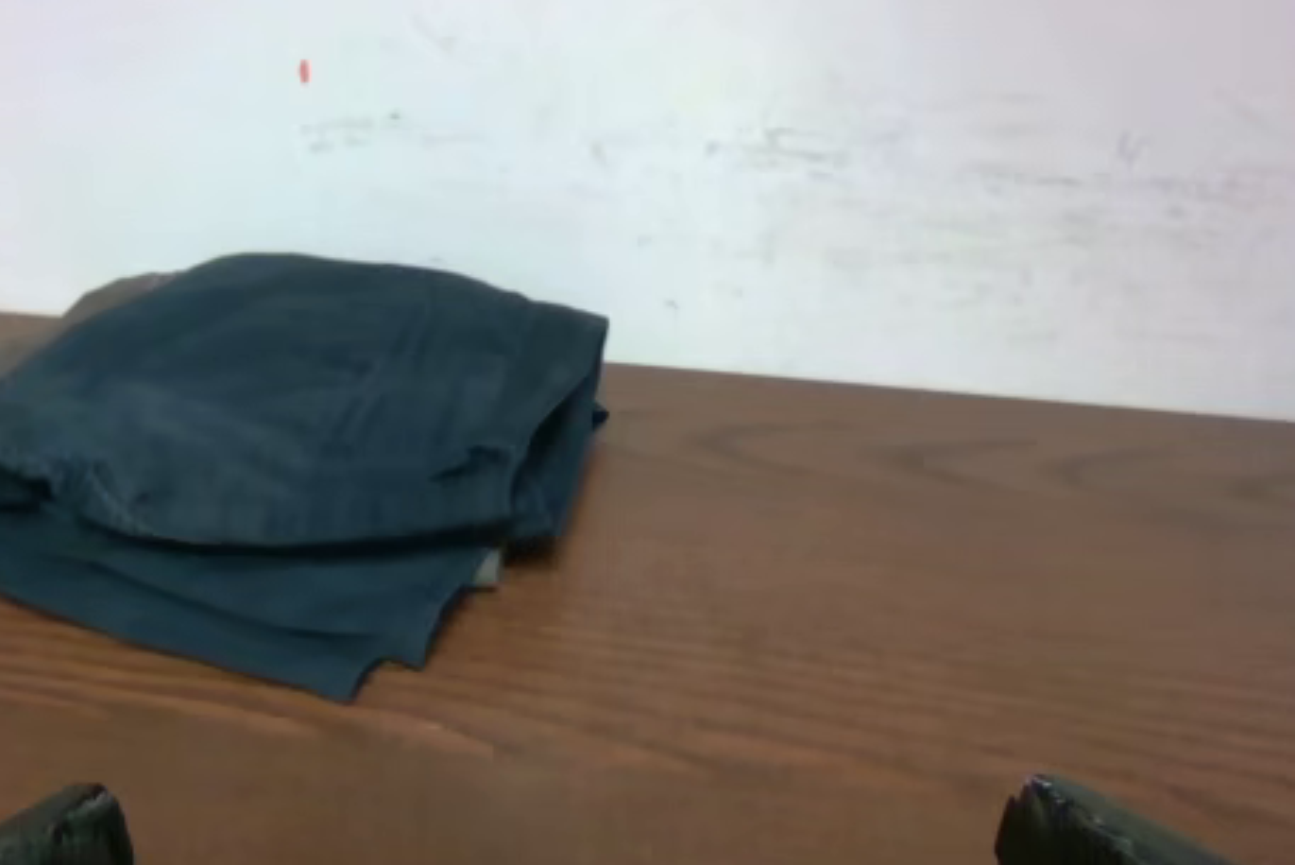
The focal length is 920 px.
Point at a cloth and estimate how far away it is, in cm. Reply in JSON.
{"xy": [236, 477], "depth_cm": 36.1}
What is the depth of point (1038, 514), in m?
0.47
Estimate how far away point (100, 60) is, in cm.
51.3
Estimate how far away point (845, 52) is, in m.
0.49
